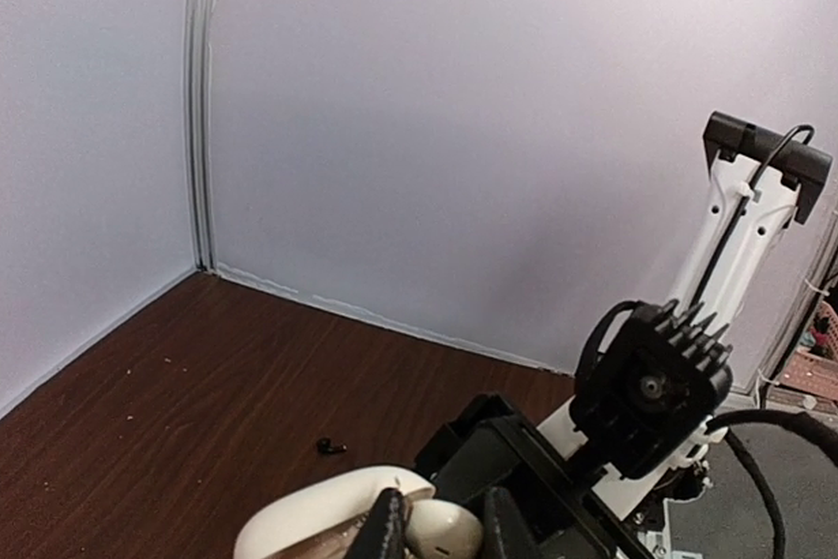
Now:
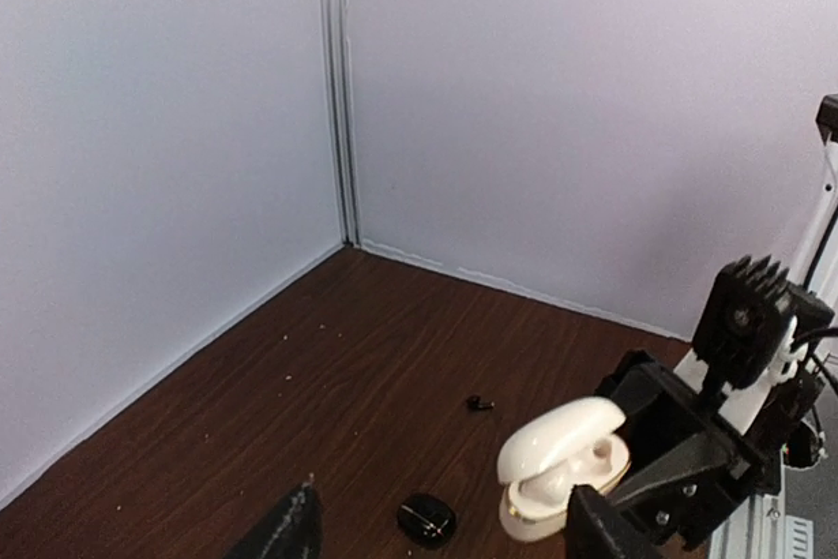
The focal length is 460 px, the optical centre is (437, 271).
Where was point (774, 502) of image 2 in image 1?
[659, 538]
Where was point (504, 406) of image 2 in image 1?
[358, 450]
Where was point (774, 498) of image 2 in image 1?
[658, 534]
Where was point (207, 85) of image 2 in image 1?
[55, 90]
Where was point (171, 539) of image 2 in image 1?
out of view
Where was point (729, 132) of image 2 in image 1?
[604, 156]
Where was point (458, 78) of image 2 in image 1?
[318, 92]
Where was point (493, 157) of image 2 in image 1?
[351, 178]
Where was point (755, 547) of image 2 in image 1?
out of view
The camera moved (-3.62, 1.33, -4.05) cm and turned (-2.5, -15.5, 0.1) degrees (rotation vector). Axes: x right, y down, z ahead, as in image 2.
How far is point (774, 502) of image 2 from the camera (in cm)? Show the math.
In image 1: (659, 538)
Lens distortion: too large to triangulate
Depth by eye ≈ 37.2 cm
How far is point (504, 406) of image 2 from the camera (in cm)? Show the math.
In image 1: (358, 450)
Lens distortion: too large to triangulate
Depth by eye ≈ 53.6 cm
